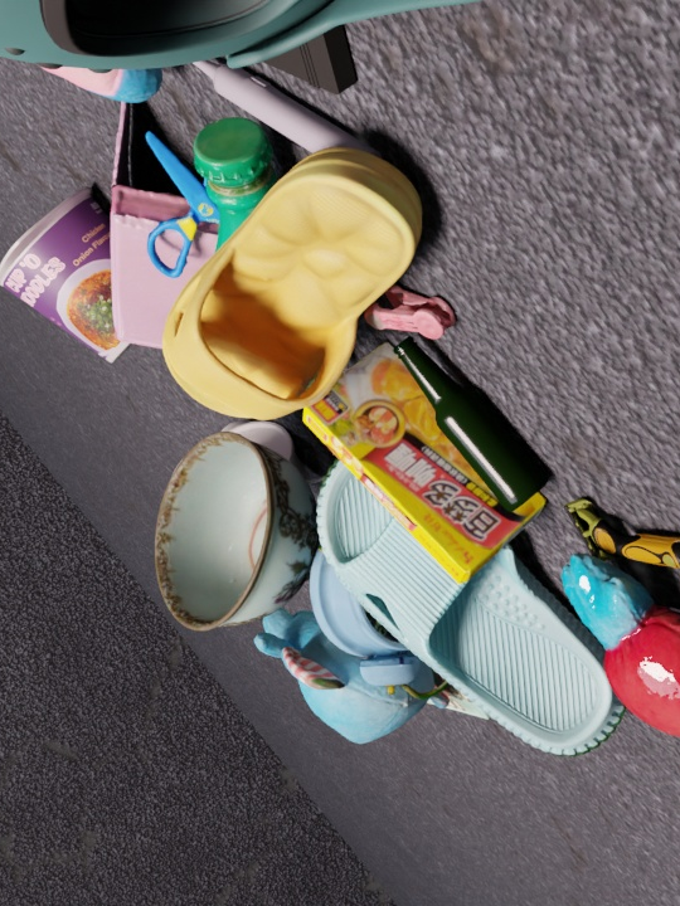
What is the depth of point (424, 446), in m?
0.728
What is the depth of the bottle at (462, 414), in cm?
70.6
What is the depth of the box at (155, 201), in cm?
90.4
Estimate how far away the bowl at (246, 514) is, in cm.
94.8
